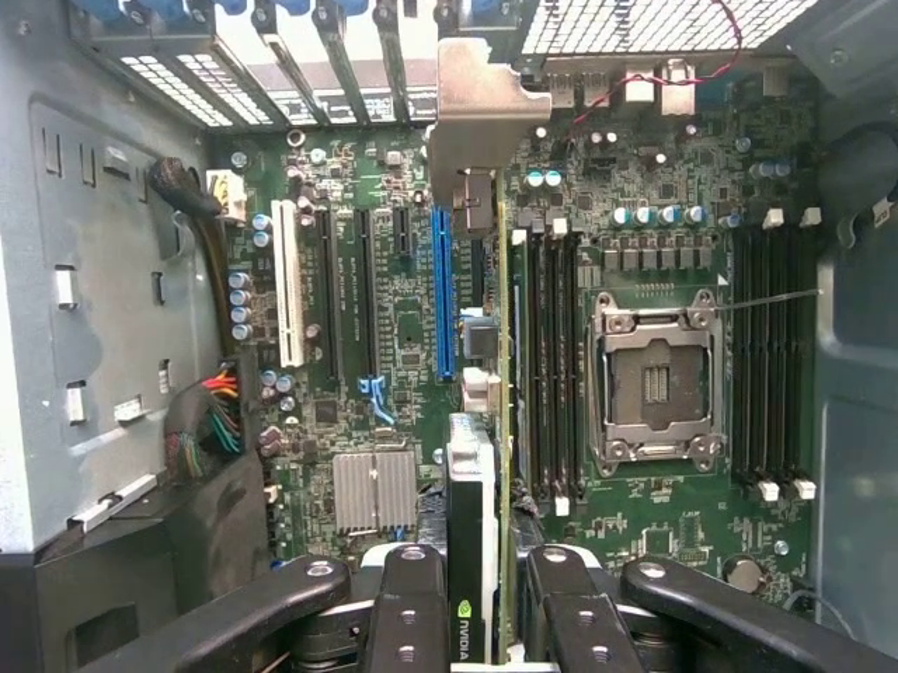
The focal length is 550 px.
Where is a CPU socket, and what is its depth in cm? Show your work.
Location: (655, 358)
Endpoints: (653, 309), (658, 459)
Apparent span = sqrt((658 - 653)**2 + (459 - 309)**2) = 150 px
Physical span ~ 8.3 cm
Distance = focal length * physical span / apparent span = 550 * 8.3 / 150 = 30.4 cm
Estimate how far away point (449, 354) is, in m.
0.296
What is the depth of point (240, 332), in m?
0.291
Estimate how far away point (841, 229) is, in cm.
28.5
